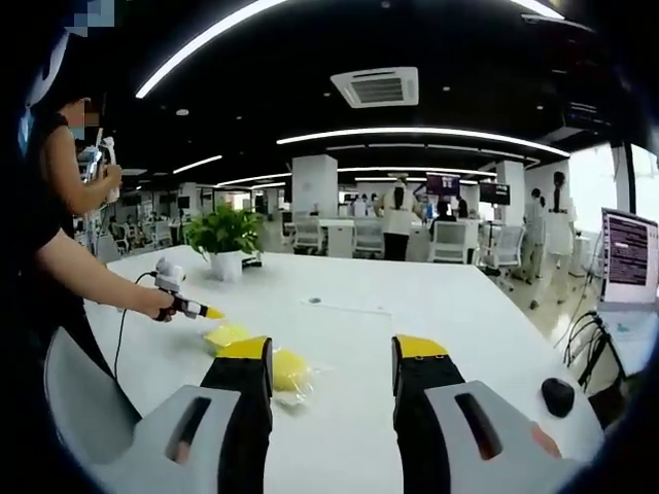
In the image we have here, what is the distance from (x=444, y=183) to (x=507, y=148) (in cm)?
321.6

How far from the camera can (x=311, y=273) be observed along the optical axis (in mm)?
981

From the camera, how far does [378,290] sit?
763mm

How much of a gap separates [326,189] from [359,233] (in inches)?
105.01

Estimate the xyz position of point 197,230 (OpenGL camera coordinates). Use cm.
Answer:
(-55.8, 5.3, -78.7)

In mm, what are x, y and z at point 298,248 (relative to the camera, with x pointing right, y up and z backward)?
(-573, -102, -3782)

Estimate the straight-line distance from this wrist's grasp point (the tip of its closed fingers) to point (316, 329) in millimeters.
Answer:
426

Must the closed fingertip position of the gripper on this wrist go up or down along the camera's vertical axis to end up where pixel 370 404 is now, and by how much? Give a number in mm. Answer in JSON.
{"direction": "down", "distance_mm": 204}

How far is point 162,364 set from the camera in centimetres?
30.2

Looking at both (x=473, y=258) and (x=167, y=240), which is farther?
(x=167, y=240)

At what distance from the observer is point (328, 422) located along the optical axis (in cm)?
24.1

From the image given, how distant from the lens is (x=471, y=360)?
13.16 inches

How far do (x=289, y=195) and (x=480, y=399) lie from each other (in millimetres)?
5937

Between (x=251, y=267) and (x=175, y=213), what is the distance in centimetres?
574.2

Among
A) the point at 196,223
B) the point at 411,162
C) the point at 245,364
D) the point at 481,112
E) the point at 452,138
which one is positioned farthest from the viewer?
the point at 411,162

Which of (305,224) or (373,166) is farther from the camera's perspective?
(373,166)

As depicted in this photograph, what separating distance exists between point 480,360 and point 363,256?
314.7 centimetres

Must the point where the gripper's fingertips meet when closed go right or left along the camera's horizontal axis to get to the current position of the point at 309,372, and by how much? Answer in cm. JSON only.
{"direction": "left", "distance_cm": 5.2}

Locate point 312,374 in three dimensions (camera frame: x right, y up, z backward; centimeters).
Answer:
(-3.5, -24.7, -35.5)

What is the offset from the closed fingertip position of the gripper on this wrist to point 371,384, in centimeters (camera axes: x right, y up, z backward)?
(6.0, -19.5, -19.4)

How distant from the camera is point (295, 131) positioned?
4.013m

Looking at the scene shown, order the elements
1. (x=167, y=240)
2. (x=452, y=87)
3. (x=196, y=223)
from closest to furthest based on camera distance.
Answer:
1. (x=196, y=223)
2. (x=452, y=87)
3. (x=167, y=240)

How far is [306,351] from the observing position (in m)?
0.426

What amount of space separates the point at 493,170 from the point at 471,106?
395.8cm

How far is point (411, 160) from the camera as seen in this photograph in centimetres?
566.2

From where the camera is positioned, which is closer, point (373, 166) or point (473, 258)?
point (473, 258)

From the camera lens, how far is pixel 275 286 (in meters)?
0.811
